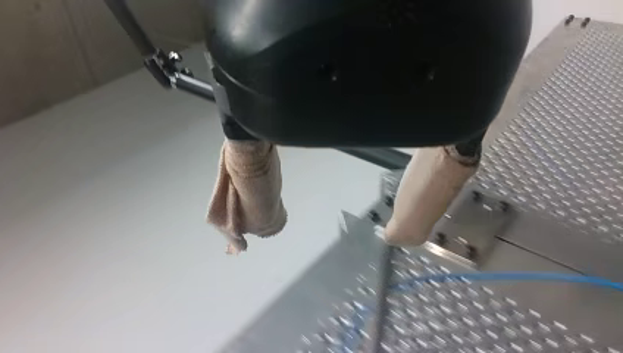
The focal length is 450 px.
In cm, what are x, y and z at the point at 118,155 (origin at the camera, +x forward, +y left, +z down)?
(170.5, 75.5, -13.4)

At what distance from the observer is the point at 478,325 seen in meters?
0.36

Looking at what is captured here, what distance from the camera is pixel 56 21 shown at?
2008 mm

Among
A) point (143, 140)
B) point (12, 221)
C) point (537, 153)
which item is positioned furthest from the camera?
point (143, 140)

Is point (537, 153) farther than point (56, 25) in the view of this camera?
No

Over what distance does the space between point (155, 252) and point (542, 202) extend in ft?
3.53

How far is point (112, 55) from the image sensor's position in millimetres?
2249

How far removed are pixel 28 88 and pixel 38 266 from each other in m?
1.17

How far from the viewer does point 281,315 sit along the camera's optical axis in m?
0.37

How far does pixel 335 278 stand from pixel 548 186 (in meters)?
0.27

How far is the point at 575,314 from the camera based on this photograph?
36.5 cm

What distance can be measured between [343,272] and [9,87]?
2180mm

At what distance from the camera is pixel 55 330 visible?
1.09 metres

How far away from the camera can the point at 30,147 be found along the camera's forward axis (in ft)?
5.88

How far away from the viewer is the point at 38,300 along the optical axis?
46.15 inches

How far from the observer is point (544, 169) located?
519 millimetres

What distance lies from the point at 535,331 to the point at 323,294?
17.1 cm

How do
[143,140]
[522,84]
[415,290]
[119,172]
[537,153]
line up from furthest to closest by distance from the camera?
1. [143,140]
2. [119,172]
3. [522,84]
4. [537,153]
5. [415,290]

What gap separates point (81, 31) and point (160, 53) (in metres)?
1.59

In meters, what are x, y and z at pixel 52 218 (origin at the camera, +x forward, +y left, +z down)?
(1.446, 0.853, 0.090)

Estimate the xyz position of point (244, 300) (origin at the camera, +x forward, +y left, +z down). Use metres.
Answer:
(1.128, 0.182, 0.279)

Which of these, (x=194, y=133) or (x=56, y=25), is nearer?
(x=194, y=133)

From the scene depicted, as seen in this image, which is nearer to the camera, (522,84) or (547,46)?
(522,84)
